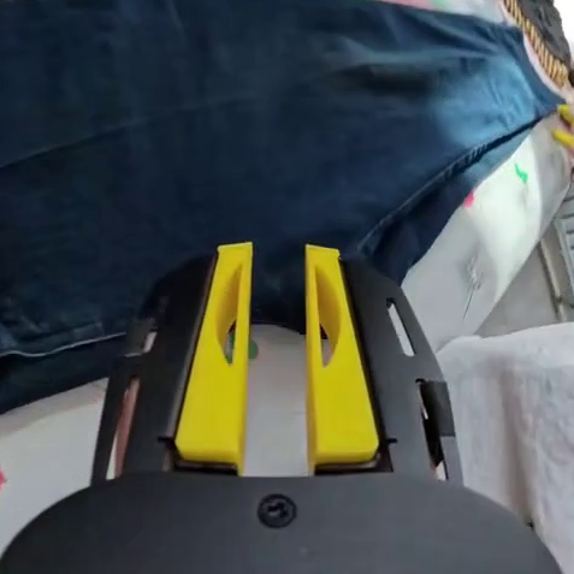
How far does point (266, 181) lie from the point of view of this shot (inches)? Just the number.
9.7
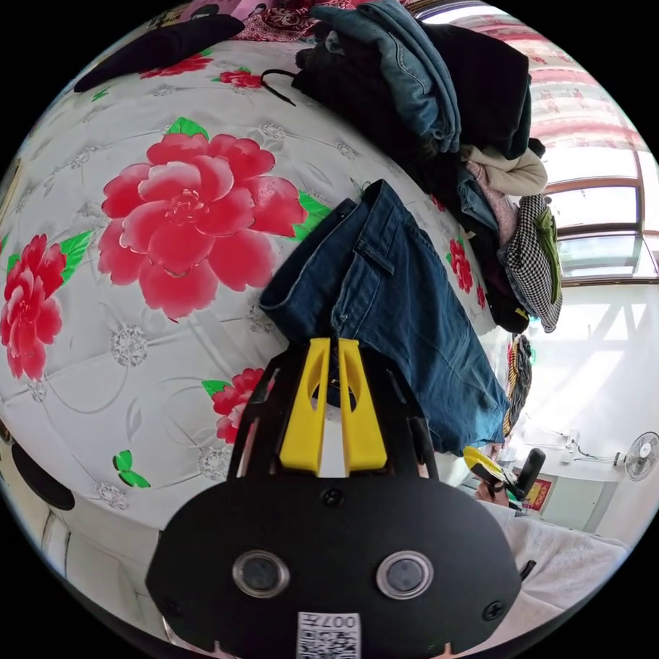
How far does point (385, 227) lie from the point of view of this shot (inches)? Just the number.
10.5
